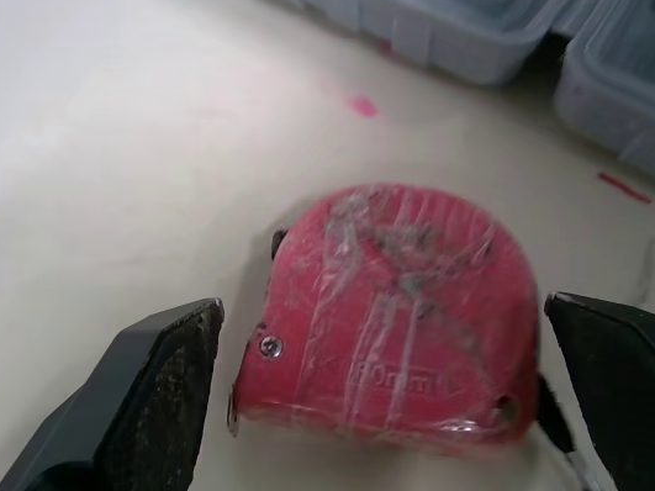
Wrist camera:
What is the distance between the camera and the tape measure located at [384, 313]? 9 cm
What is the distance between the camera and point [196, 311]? 9 cm
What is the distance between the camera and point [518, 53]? 14 cm
